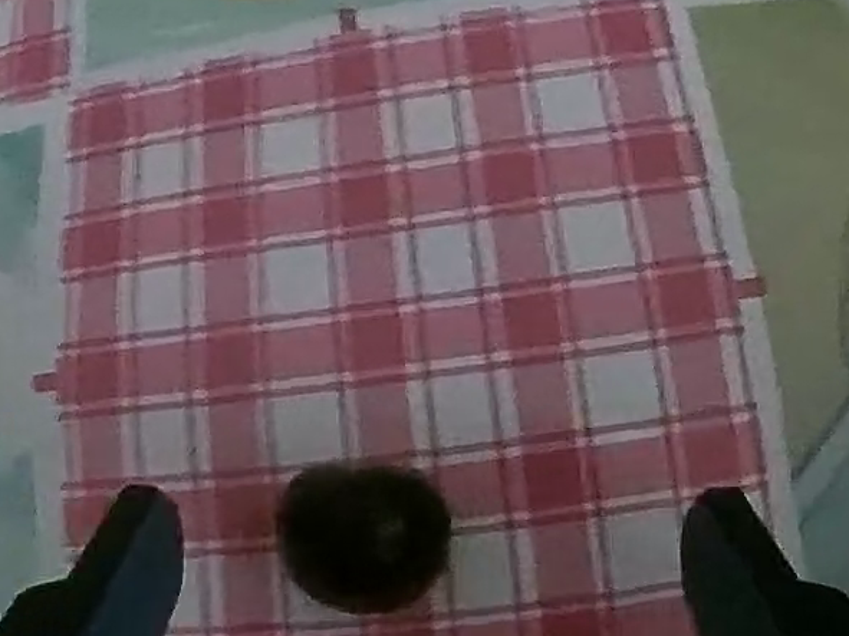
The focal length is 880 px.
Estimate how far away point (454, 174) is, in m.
0.155
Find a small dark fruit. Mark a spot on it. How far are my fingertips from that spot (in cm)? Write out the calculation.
Where the fingertips would meet: pixel (431, 516), depth: about 12.9 cm
Small dark fruit: pixel (359, 533), depth: about 11.9 cm
Ahead = object depth - fingertip depth = 11.9 - 12.9 = -1.0 cm
Right of the fingertips: about -1.0 cm
Down from the fingertips: about 0.0 cm
Straight-line distance = sqrt(ahead^2 + right^2 + down^2) = sqrt((-1.0)^2 + (-1.0)^2 + 0.0^2) = 1.4 cm
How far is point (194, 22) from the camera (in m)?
0.172
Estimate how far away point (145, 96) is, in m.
0.169
